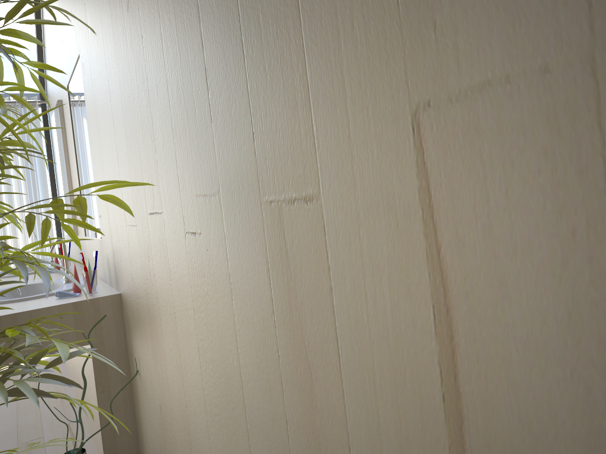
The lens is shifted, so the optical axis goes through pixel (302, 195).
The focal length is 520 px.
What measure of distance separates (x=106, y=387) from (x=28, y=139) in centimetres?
284

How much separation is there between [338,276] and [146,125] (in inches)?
37.7

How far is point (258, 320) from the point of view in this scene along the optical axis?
0.89m

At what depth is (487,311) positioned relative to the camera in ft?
1.46

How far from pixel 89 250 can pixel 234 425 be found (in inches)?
83.8

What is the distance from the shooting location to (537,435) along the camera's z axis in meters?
0.41

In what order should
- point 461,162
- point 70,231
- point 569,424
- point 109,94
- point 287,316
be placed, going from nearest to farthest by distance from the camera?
1. point 569,424
2. point 461,162
3. point 287,316
4. point 70,231
5. point 109,94

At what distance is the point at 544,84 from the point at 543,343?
0.19 meters

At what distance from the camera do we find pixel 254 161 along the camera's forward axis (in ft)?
2.73

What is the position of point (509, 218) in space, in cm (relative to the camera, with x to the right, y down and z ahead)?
(16, 2, 41)

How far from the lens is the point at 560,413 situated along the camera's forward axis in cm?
39

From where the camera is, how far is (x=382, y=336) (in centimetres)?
58

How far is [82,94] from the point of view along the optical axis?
8.17ft

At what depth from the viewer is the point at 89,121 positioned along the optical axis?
2.37 m

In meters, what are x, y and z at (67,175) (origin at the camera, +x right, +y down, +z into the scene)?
(-1.49, -0.13, 3.32)

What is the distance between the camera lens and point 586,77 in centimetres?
35

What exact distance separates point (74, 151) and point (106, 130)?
1.15 metres

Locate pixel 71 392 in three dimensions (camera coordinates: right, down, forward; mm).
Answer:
(-1461, 1244, 3312)

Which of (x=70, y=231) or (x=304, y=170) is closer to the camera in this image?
(x=304, y=170)

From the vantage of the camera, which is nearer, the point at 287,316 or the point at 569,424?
the point at 569,424

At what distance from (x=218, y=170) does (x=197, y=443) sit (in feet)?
2.47

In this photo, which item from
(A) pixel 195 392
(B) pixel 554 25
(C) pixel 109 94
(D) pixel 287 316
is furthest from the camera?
(C) pixel 109 94

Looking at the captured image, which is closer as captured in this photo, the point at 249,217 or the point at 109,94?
the point at 249,217
